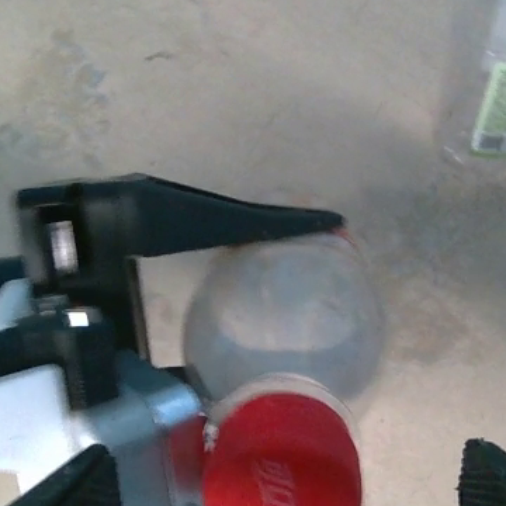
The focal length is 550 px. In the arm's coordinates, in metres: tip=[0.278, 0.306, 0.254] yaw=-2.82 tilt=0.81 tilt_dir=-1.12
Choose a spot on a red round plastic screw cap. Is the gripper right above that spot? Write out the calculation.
Red round plastic screw cap: at (281, 482)
Where the gripper would land: (289, 472)
Gap right in the picture ≈ -0.002 m
Gap up in the picture ≈ -0.002 m
Picture right, in the arm's axes = (cos(yaw), sin(yaw)) = (cos(-2.82), sin(-2.82)) = (-0.949, -0.316)
Picture up, in the arm's axes = (-sin(yaw), cos(yaw)) = (0.316, -0.949)
Move = gap right × picture right + gap up × picture up = -0.002 × (-0.949, -0.316) + (-0.002) × (0.316, -0.949) = (0.001, 0.003) m
Target = tip + move = (0.278, 0.306) + (0.001, 0.003) = (0.279, 0.309) m
Distance to move = √(0.001² + 0.003²) = 0.003 m
Lined up (within 0.02 m)? 0.003 < 0.02, so yes
